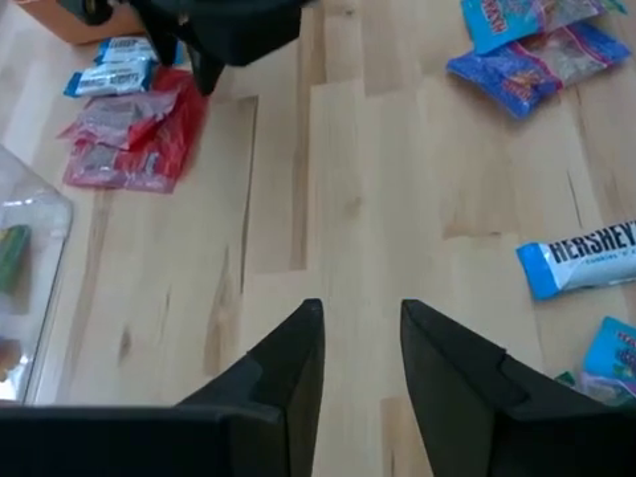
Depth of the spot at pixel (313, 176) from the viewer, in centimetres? about 30.7 cm
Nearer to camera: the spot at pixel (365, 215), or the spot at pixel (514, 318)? the spot at pixel (514, 318)
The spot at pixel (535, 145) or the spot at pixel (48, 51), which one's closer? the spot at pixel (535, 145)
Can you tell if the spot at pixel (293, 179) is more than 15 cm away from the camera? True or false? true
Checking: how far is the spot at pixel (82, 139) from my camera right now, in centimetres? about 37.4 cm
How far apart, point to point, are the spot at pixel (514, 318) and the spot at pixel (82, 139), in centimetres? about 36.7 cm
